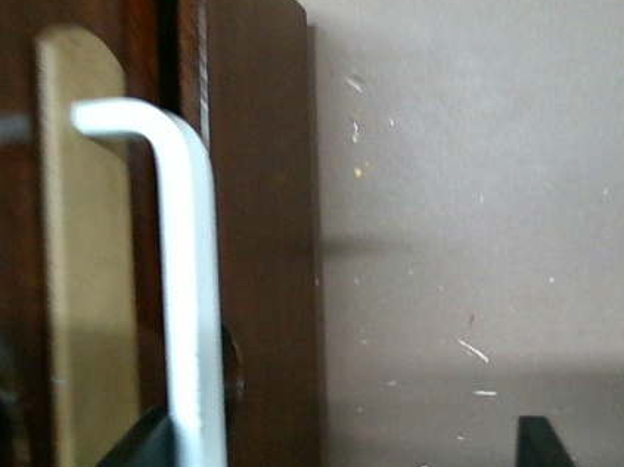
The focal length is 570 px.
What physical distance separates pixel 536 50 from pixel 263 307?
0.561 ft

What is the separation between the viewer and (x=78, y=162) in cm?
15.0

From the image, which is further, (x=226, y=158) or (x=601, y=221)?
(x=601, y=221)

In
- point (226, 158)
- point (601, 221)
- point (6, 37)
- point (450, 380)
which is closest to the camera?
point (6, 37)

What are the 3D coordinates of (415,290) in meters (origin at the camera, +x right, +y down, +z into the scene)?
(0.051, 0.028, 0.278)

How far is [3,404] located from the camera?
128mm

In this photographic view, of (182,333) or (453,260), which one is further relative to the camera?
(453,260)

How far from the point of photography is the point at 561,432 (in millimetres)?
254

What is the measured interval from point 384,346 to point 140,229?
0.153m

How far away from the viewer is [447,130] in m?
0.273

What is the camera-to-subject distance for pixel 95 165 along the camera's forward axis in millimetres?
156

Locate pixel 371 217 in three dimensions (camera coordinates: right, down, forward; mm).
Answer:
(30, -8, 286)

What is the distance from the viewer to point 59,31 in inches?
5.87

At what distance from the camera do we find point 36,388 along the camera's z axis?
5.36 inches

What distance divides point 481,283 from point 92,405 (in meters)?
0.182

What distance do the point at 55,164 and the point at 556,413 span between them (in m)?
0.231

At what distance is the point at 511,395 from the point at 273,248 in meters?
0.133

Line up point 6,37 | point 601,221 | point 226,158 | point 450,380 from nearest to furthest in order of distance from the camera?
point 6,37 → point 226,158 → point 601,221 → point 450,380

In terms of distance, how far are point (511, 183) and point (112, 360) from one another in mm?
190

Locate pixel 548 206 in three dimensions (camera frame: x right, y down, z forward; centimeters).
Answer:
(10.9, -1.2, 25.7)

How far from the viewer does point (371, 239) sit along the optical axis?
0.286m

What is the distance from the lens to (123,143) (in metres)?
0.164

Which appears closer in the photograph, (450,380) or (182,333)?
(182,333)
